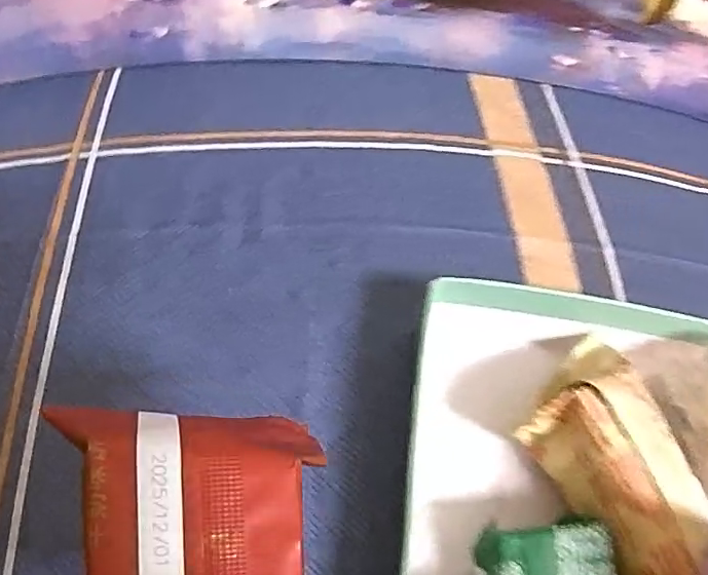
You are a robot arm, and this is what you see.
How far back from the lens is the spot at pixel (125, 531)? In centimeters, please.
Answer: around 9.7 centimeters
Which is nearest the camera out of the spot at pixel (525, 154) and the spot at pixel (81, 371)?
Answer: the spot at pixel (81, 371)
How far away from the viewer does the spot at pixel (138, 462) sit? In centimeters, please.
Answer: around 10.3 centimeters
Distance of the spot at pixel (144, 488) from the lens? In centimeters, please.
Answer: around 10.1 centimeters
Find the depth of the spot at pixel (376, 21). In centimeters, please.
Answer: around 31.8 centimeters
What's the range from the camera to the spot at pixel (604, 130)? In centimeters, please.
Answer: around 32.8 centimeters
